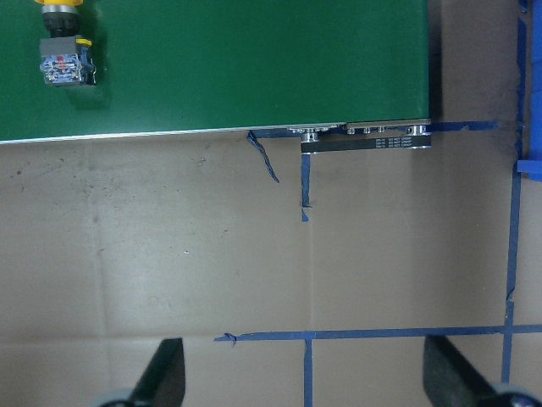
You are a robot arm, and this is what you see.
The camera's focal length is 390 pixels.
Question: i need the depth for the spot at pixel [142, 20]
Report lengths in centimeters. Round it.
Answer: 36

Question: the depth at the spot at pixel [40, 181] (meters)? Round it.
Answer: 0.45

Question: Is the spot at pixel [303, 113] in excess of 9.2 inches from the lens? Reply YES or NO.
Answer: YES

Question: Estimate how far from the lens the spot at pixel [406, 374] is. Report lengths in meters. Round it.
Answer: 0.48

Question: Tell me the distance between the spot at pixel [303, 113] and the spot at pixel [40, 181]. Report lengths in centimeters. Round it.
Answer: 31

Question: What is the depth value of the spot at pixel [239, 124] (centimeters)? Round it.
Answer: 37

